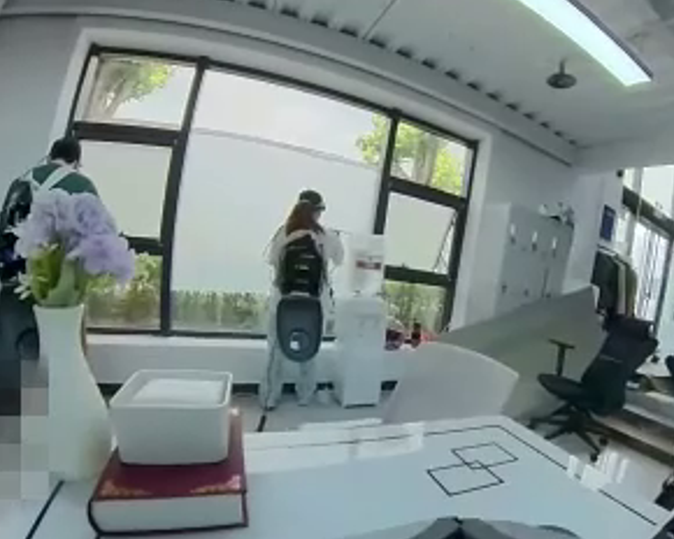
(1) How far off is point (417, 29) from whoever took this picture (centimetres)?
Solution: 249
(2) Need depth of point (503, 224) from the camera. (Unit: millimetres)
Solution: 2839
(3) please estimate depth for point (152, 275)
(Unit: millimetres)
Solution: 2786
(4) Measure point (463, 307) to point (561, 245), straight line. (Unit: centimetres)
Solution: 117
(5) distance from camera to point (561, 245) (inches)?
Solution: 118
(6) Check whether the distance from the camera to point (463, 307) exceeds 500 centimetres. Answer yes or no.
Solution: No.
